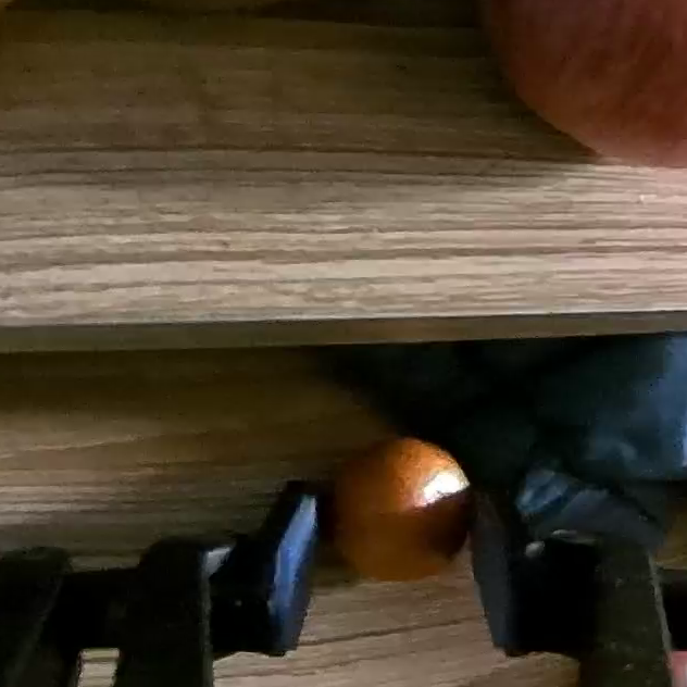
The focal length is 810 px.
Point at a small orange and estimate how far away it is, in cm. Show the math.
Pixel: (400, 508)
Edge pixels: (402, 437), (402, 582)
Size in pixels = 582 - 437 = 145 px
Real size: about 2.6 cm
Distance from the camera = focal length * real size / size in pixels = 810 * 2.6 / 145 = 14.5 cm
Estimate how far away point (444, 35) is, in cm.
14.2
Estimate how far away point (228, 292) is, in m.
0.113
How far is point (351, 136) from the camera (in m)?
0.128
